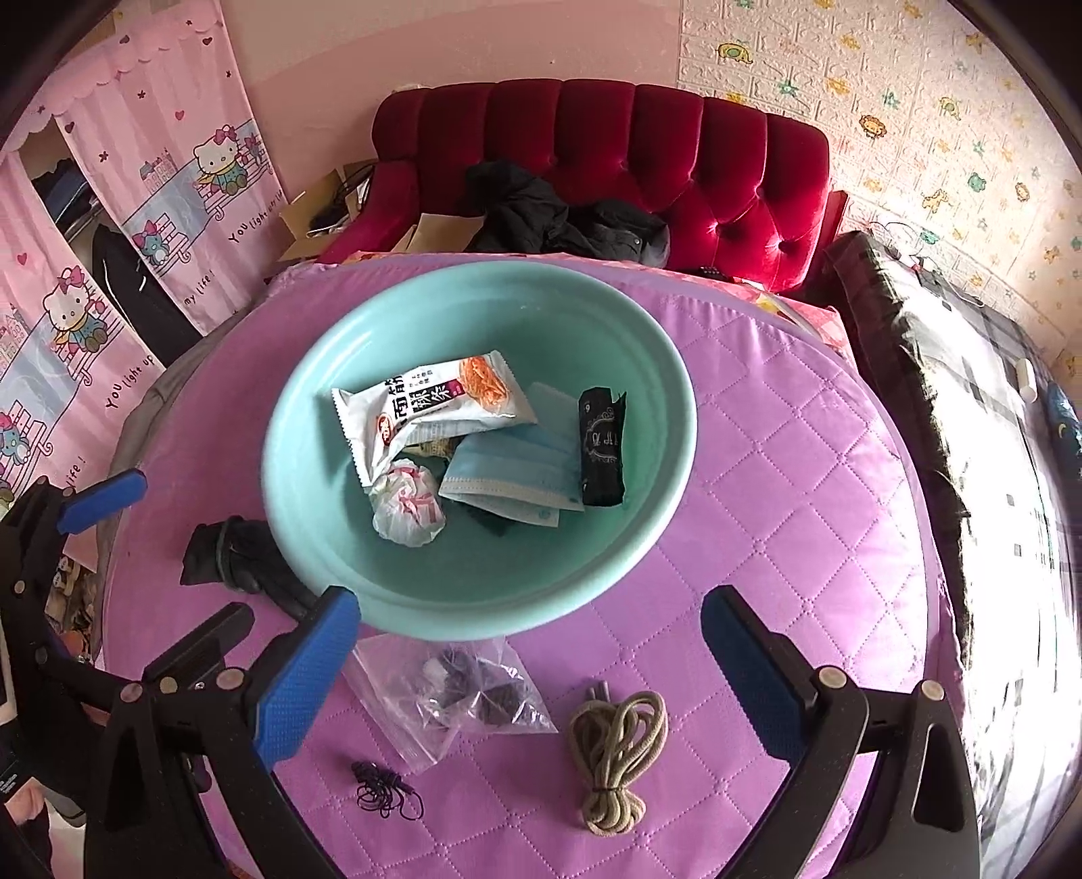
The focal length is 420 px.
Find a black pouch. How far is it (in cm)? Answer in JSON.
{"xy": [599, 413], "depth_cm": 27.4}
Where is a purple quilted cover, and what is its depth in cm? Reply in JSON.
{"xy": [802, 508], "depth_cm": 27.2}
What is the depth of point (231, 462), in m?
0.337
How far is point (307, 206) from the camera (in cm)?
98.4
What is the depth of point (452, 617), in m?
0.175
